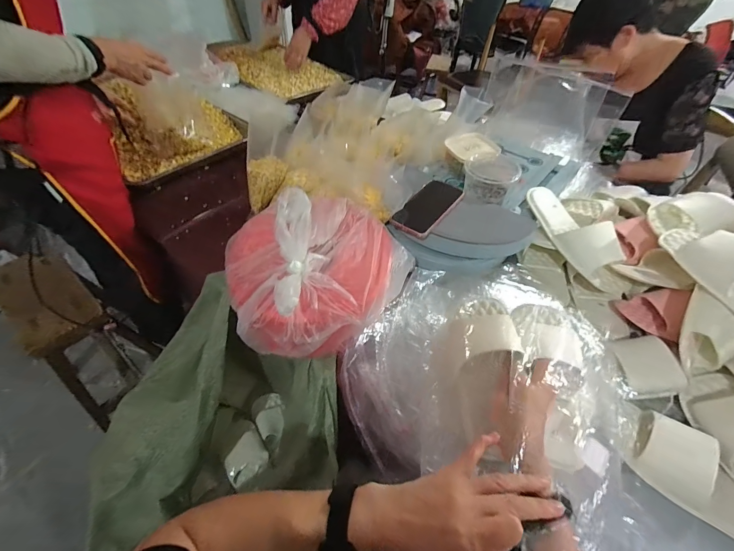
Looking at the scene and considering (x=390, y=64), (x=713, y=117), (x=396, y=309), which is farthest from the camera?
(x=390, y=64)

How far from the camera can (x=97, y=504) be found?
2.105ft

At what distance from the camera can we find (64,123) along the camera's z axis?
0.581 m

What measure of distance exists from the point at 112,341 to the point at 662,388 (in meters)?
1.437

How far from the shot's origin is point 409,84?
7.741 ft

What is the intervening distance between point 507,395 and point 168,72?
3.010ft

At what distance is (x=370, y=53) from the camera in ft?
6.774

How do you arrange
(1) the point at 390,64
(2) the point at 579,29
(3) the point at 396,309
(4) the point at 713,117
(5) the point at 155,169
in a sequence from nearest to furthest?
(3) the point at 396,309 → (5) the point at 155,169 → (2) the point at 579,29 → (4) the point at 713,117 → (1) the point at 390,64

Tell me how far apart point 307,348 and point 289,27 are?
140.6 centimetres

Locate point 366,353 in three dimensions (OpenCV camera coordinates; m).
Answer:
(-0.001, 0.124, 0.504)

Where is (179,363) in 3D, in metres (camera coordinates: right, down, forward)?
(-0.411, 0.193, 0.696)

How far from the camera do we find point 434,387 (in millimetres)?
471

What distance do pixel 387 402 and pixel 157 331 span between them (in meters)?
0.832

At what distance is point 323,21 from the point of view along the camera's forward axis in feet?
3.518

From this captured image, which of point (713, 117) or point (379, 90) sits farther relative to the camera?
point (713, 117)

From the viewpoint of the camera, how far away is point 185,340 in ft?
2.269

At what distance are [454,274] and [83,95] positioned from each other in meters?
0.766

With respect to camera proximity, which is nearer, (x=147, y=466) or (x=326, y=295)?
(x=326, y=295)

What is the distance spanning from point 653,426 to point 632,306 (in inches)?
9.00

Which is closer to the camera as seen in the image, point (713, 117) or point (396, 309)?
point (396, 309)

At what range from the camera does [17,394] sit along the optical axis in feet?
3.408

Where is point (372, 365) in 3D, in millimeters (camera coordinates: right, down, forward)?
(9, 143, 503)

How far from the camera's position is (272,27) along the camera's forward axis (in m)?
1.169
